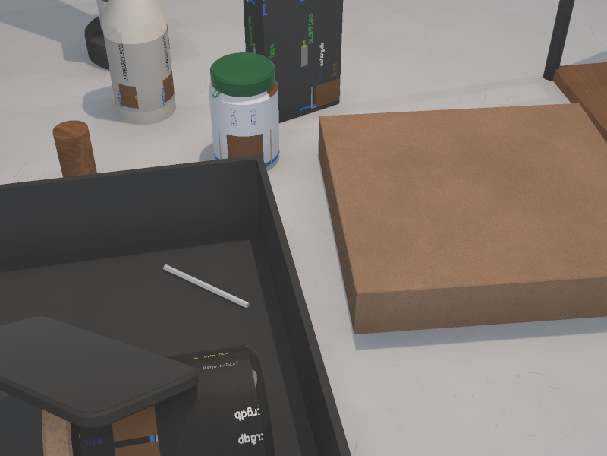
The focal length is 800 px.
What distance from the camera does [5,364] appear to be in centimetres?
44.5

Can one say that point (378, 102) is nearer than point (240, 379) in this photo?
No

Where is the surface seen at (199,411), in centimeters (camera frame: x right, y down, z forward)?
(-5.6, 9.9, 43.3)

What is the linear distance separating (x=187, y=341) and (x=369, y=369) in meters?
0.132

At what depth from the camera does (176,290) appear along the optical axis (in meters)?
0.619

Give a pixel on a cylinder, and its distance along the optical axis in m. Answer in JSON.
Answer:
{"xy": [74, 148], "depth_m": 0.675}

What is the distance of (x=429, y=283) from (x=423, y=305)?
0.058ft

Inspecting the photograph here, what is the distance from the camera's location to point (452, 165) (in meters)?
0.680

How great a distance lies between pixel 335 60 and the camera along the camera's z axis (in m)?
0.803

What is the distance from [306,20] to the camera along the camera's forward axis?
75.5cm

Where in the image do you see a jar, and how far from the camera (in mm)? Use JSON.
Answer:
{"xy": [244, 107], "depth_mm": 693}

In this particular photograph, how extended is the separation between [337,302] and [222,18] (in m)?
0.511

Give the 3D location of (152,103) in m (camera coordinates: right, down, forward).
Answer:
(-0.149, -0.123, 0.794)

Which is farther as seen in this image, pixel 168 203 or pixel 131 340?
pixel 168 203

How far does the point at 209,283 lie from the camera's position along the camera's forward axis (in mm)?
625

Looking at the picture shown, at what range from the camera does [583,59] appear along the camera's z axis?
0.916m

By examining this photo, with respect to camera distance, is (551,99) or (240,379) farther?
(551,99)

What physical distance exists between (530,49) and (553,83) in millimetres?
82

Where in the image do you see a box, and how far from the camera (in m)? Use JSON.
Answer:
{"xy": [467, 215], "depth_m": 0.627}

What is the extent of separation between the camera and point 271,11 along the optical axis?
729 mm
